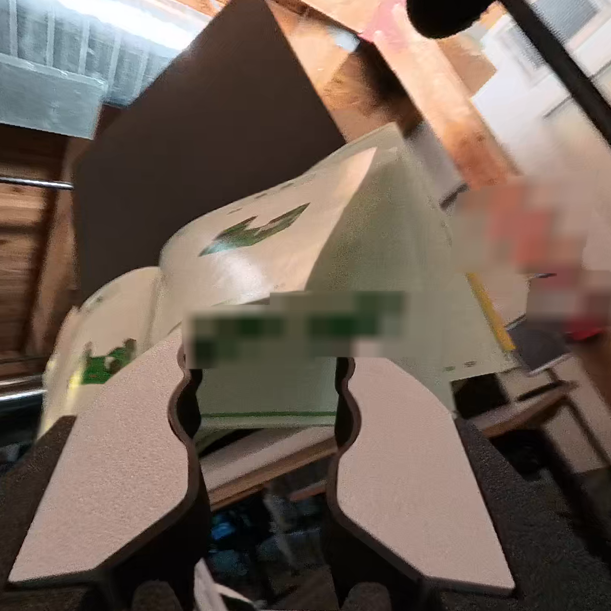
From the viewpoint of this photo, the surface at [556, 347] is 235.4 cm away.
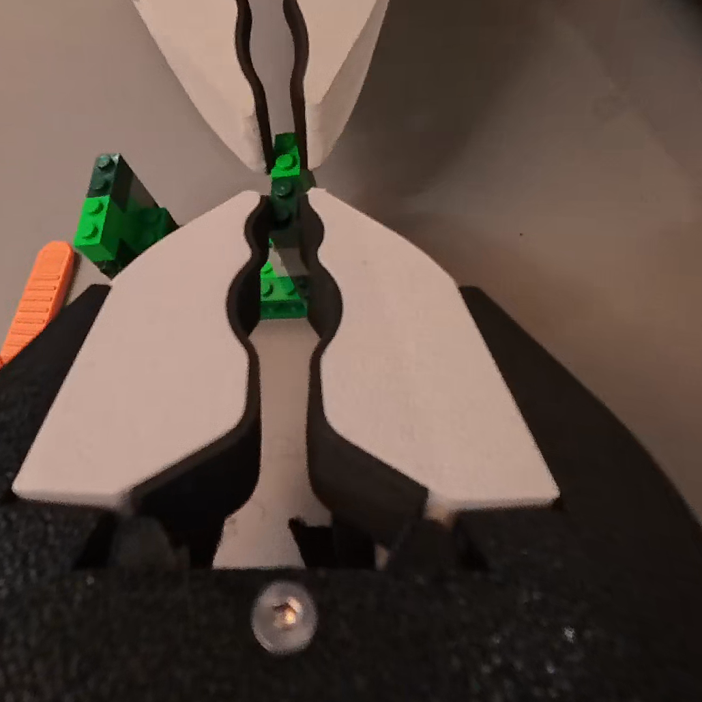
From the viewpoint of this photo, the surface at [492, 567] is 6.6 cm away.
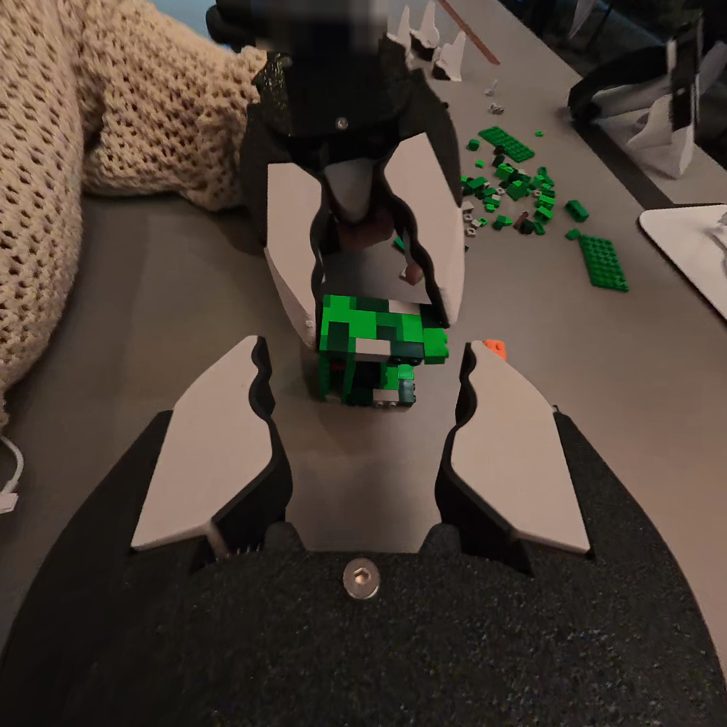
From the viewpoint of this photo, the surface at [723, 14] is 121.3 cm away.
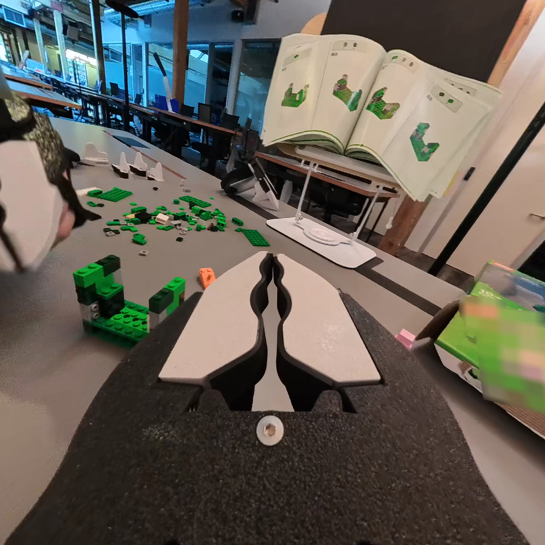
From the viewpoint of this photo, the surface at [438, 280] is 48.3 cm away.
